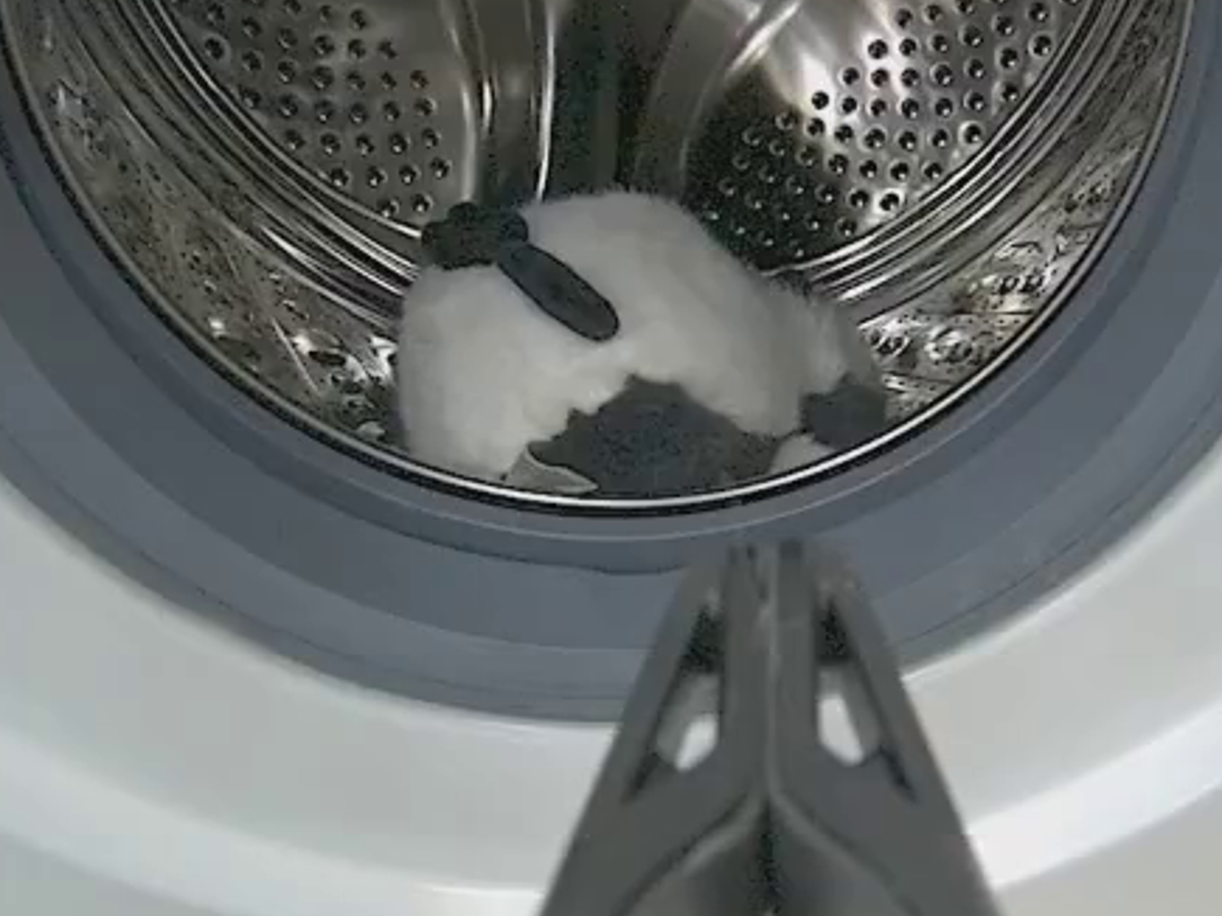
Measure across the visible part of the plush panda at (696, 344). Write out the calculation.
Physical size ≈ 19.1 cm
Edges: (397, 344), (861, 344)
Apparent size = 861 − 397 = 464 px
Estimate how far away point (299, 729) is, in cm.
38.5
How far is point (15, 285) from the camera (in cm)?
32.2
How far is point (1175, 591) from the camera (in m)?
0.38
